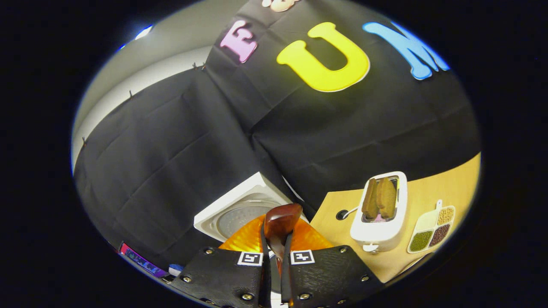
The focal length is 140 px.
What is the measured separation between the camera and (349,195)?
48.9 centimetres

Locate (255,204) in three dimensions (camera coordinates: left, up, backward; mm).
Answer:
(35, -96, -228)

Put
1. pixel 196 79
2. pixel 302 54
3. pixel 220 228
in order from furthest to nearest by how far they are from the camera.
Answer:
pixel 196 79
pixel 302 54
pixel 220 228

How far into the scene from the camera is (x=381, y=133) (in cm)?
37.4

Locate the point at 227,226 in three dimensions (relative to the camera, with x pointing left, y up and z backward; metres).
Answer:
(0.102, -0.169, -0.246)

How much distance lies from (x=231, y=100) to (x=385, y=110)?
0.70 m

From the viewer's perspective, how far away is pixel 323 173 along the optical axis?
0.64 m

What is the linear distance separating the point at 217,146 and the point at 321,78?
629mm

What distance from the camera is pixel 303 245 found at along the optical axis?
0.08 meters

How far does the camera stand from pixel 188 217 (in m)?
0.65

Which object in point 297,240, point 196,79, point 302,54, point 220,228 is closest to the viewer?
point 297,240

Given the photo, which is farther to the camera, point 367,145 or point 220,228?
point 367,145

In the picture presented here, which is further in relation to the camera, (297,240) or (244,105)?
(244,105)

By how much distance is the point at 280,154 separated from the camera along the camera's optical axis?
727mm

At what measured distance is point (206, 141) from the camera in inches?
28.13

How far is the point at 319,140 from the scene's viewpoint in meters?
0.56

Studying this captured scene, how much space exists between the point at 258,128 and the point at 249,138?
7.5cm

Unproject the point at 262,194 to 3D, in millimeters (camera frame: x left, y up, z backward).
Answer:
(21, -71, -218)

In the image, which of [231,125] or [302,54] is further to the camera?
[231,125]

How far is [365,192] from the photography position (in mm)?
277

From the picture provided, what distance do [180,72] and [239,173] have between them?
0.94 meters

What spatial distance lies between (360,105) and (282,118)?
34.4 cm

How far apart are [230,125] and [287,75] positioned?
15.47 inches
